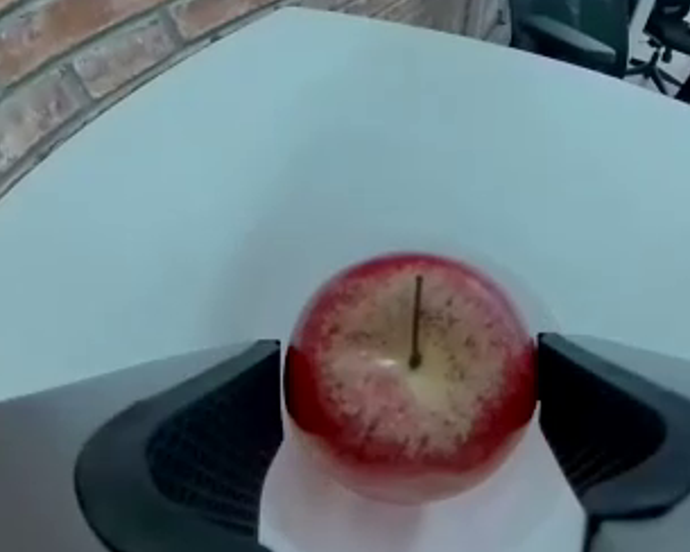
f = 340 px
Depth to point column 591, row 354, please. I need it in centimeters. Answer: about 6.3 centimeters
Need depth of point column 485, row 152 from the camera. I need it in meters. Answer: about 0.219 meters
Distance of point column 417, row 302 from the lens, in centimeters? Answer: about 7.6 centimeters
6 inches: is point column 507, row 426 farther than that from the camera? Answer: no
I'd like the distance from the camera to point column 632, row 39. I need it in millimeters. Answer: about 867 millimeters
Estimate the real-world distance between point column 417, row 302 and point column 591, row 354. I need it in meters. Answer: about 0.040 meters
